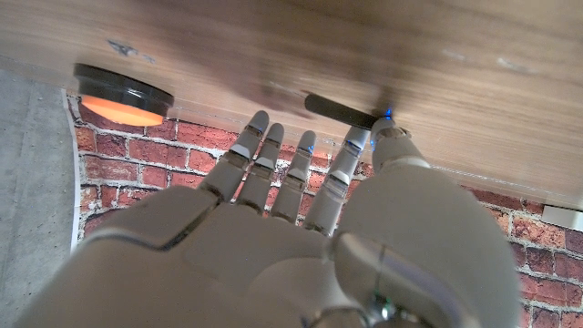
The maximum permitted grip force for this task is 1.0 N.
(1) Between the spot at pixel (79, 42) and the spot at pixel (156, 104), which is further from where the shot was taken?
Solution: the spot at pixel (156, 104)
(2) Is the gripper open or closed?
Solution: Thumb and index finger closed in a pinch
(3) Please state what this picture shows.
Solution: The picture shows a grey robotic hand holding a slim dark object near a wood-grain surface, with a round black item with an orange face nearby.
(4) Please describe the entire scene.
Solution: A grey humanoid robotic hand with small blue marks on some of its fingers extends over a wood-grain surface, pinching a slim dark object. A round black item with a bright orange face is to the left. A red brick pattern and a plain grey area are visible beyond the edge of the surface.
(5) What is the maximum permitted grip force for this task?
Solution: The maximum permitted grip force is 1.0 N.
